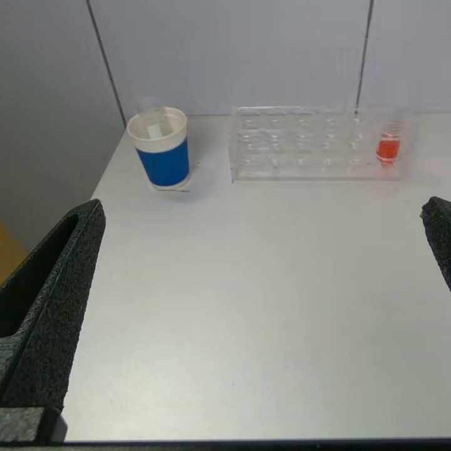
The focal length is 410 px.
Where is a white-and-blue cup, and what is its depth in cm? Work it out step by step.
Pixel: (161, 151)
Edges: (136, 150), (187, 147)
Size in pixels = sqrt((187 - 136)^2 + (150 - 147)^2) = 51 px
True size: about 6.6 cm
Depth = focal length * true size / size in pixels = 410 * 6.6 / 51 = 53.1 cm
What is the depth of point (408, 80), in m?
0.62
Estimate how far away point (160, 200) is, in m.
0.57
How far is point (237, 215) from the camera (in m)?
0.53
